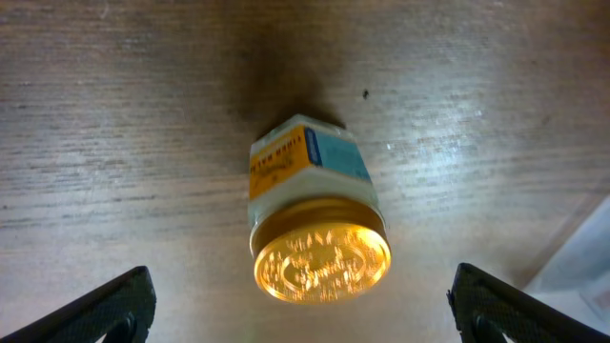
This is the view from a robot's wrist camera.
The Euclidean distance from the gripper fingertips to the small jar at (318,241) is 0.9 inches.
